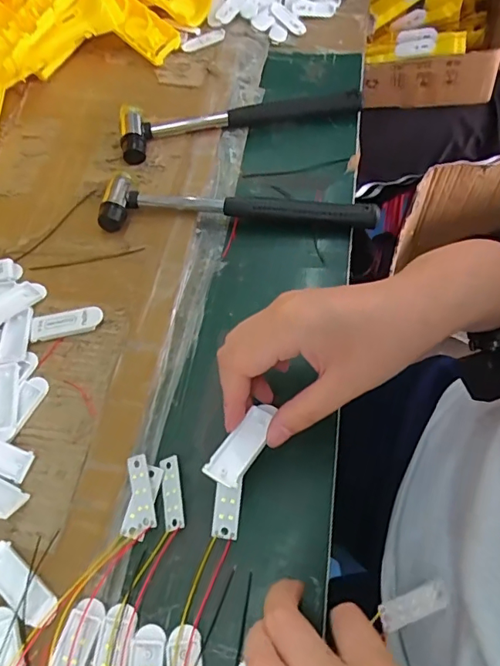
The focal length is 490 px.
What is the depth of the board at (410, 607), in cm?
29.8
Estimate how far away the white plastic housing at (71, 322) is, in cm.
38.7
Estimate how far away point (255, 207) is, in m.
0.412
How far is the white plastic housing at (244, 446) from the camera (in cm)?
28.6
